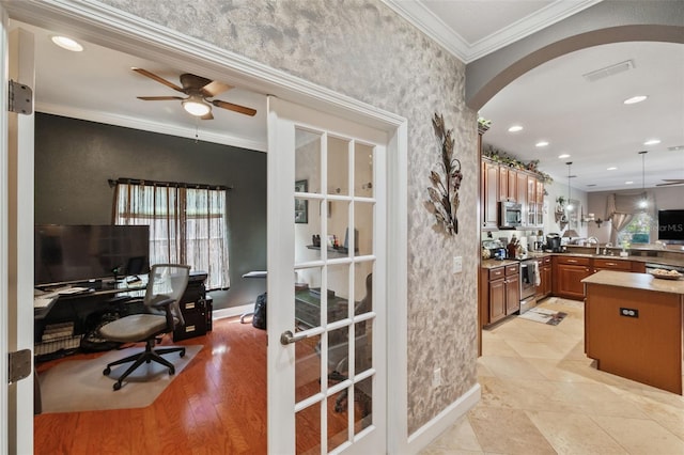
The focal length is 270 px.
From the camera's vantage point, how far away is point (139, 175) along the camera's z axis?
145 inches

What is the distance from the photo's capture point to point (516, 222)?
4770mm

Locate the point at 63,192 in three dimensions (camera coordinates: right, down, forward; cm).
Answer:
(-326, -41, 322)

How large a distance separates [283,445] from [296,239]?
98 cm

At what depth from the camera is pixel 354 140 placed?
1.57 meters

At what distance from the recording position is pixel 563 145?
15.2 feet

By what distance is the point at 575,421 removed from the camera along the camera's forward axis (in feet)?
6.81

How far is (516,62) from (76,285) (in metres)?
4.76

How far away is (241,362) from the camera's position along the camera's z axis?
296 centimetres

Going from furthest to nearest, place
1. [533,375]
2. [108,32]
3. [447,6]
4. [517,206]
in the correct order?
1. [517,206]
2. [533,375]
3. [447,6]
4. [108,32]

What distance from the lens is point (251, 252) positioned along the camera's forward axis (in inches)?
186

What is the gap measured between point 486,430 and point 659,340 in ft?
6.34

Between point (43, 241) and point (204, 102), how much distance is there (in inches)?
88.3

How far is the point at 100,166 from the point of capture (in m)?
3.42

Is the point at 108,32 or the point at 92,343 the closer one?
the point at 108,32

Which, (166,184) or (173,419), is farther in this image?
(166,184)

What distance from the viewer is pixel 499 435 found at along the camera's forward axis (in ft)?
6.37

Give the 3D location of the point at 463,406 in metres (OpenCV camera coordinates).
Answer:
(0.95, 1.40, 2.15)

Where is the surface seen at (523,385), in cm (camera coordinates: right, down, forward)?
(169, 147, 256)

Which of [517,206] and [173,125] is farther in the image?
[517,206]

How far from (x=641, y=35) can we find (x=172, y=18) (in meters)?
2.35

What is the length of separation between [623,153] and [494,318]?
4.21 m

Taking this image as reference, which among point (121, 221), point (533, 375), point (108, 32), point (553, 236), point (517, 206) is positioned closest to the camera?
point (108, 32)
